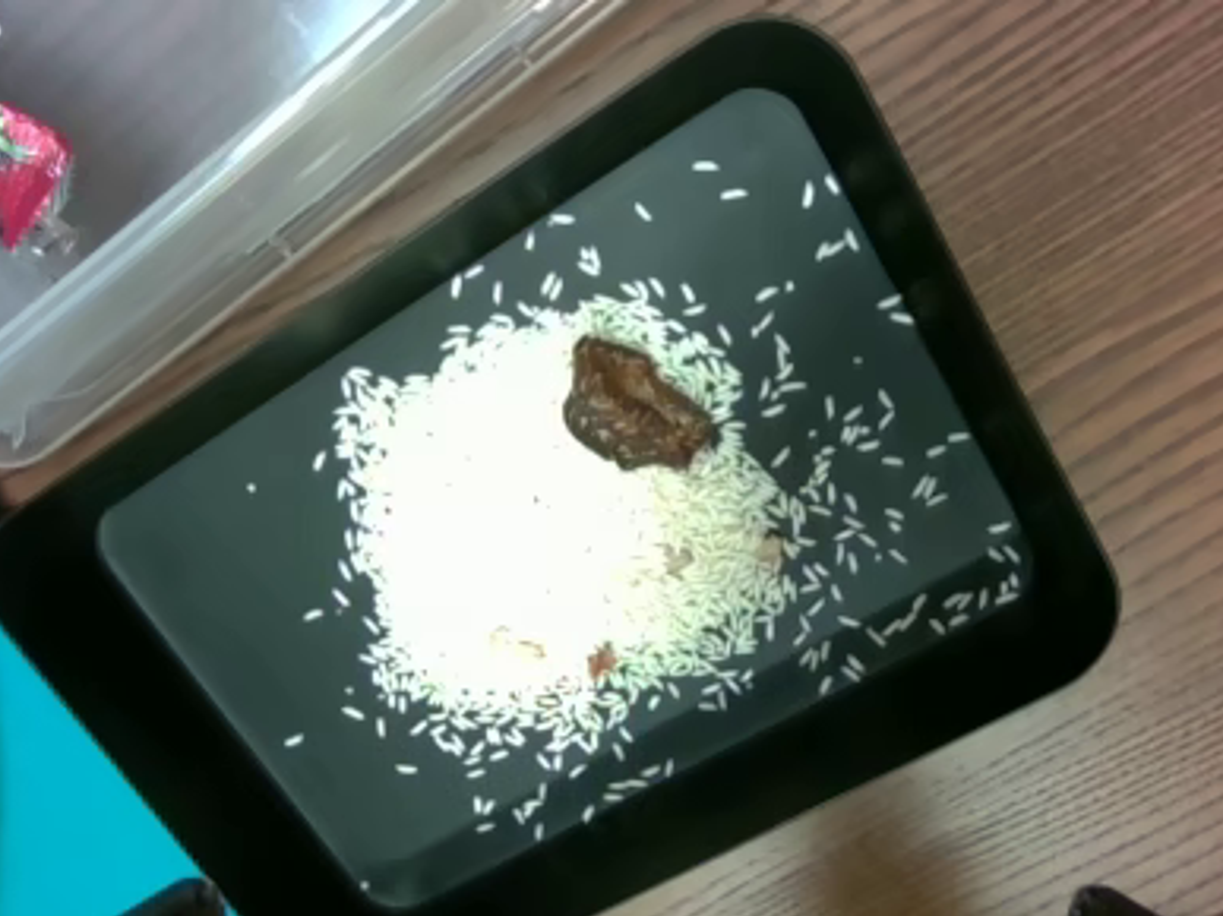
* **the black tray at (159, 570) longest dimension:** 0.28 meters
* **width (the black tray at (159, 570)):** 0.20 meters
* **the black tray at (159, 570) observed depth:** 0.32 meters
